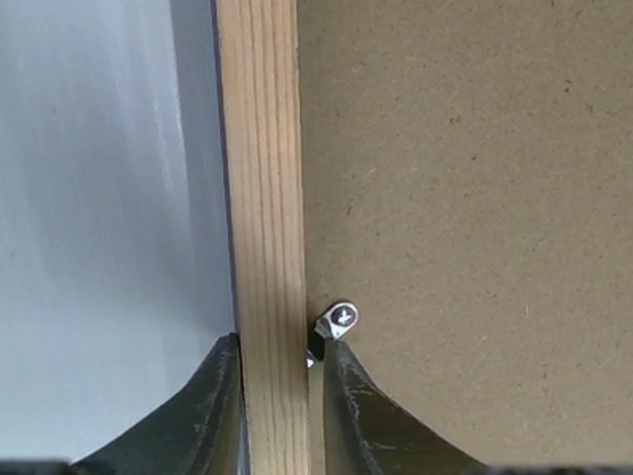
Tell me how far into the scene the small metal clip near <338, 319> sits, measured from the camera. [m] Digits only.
0.172
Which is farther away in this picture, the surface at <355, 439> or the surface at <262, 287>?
surface at <262, 287>
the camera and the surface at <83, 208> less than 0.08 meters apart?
No
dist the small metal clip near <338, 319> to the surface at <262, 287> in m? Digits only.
0.033
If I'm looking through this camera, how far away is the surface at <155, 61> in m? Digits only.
0.139
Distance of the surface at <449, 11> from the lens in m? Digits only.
0.157
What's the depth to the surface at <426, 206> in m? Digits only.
0.170
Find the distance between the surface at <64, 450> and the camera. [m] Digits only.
0.159
